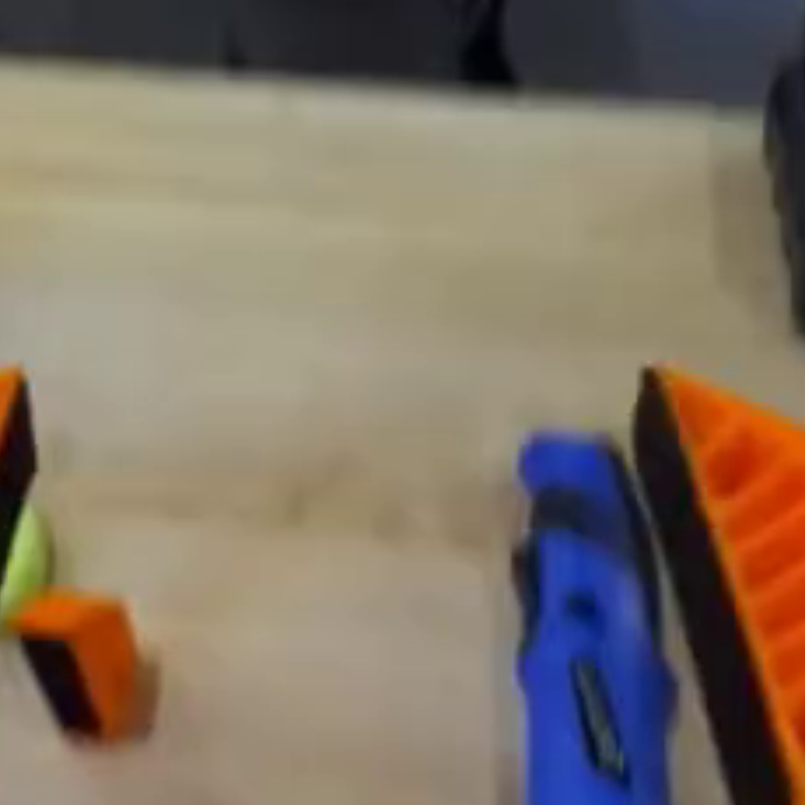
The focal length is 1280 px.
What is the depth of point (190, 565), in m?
0.518
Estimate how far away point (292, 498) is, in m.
0.540
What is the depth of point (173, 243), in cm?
65.2
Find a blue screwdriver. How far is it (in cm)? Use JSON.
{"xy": [589, 659], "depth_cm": 43.9}
